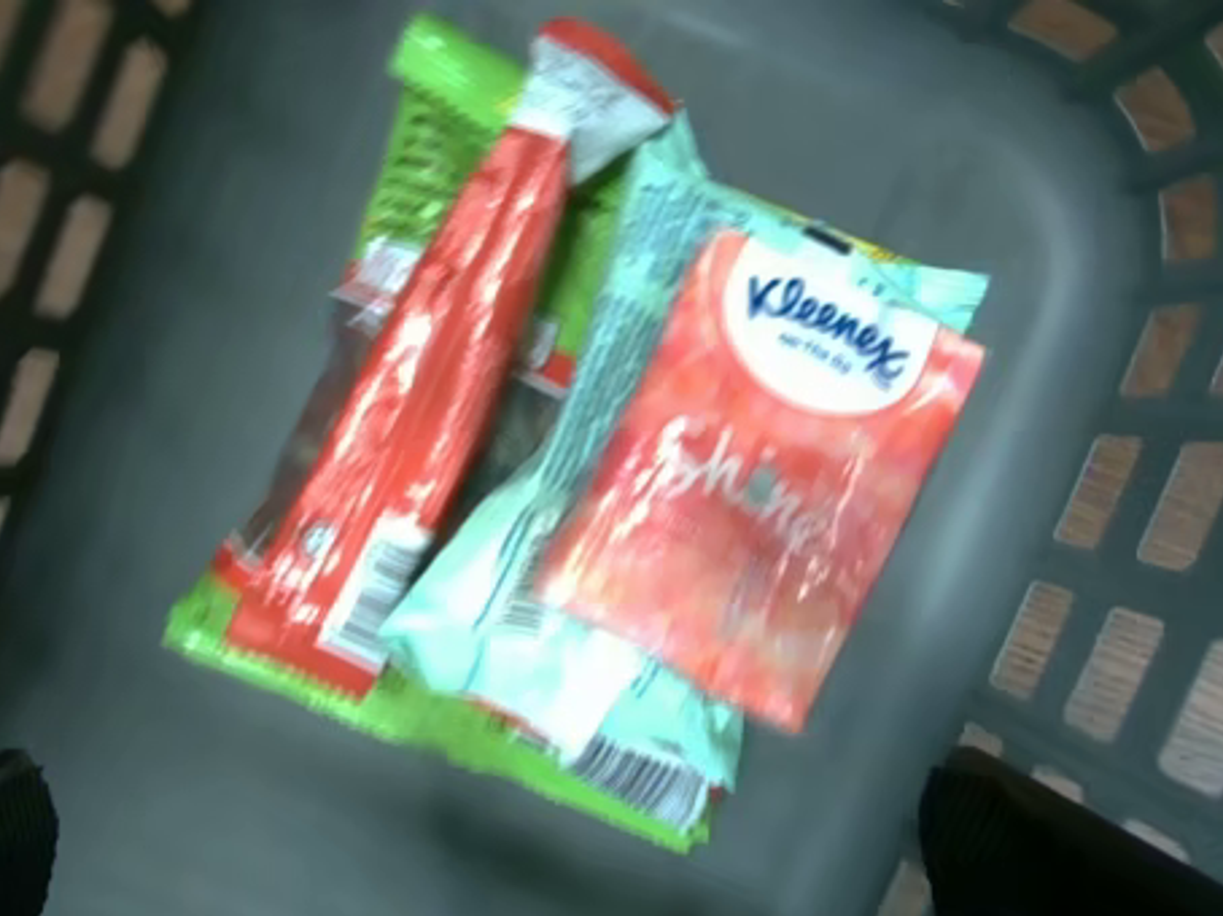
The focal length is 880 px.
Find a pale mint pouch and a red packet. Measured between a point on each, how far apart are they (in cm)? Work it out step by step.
Pale mint pouch: pixel (494, 647), depth ~ 17.9 cm
Red packet: pixel (720, 550), depth ~ 14.6 cm
Offset in the image plane ~ 4.4 cm
Depth offset = 17.9 - 14.6 = 3.3 cm
Distance = sqrt(offset in the image plane**2 + depth offset**2) = sqrt(4.4**2 + 3.3**2) = 5.5 cm
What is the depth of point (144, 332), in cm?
21.6
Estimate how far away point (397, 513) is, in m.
0.18
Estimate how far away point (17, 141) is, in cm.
16.9
